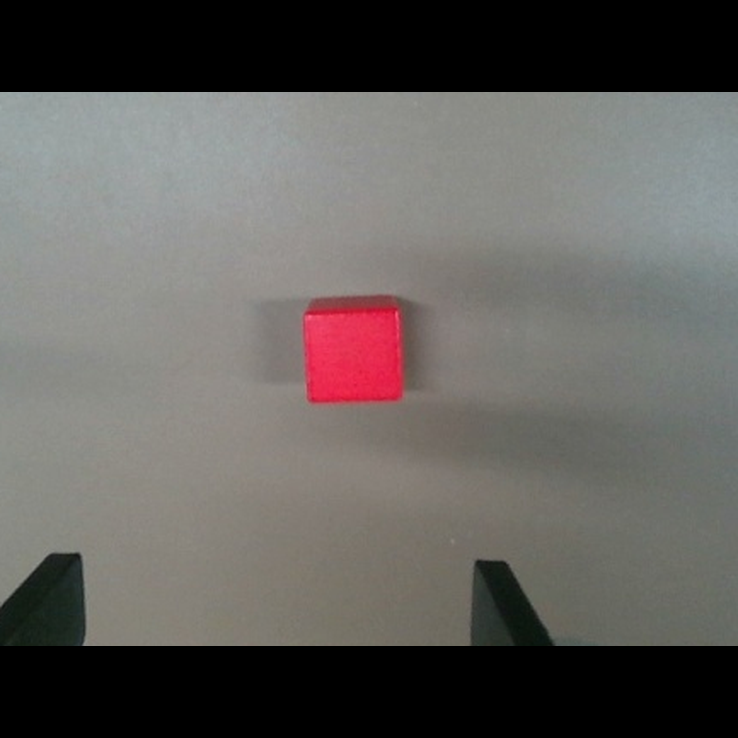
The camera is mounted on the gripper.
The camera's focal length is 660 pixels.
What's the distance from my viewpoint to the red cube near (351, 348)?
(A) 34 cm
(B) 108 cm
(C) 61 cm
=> A
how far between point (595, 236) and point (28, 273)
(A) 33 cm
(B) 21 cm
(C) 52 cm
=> A
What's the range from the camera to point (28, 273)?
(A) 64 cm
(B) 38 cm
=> B
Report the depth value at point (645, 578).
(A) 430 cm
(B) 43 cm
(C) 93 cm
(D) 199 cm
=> B
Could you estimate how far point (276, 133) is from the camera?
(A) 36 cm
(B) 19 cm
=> A
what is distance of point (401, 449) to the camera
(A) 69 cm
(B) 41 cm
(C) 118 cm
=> B
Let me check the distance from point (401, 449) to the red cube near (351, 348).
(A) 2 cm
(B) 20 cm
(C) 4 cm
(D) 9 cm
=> D
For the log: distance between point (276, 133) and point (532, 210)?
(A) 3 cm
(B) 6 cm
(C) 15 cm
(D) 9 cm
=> C
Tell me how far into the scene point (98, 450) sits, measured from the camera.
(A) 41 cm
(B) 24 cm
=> A
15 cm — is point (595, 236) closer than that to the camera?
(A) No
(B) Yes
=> A
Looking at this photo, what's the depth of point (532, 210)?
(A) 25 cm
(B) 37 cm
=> B
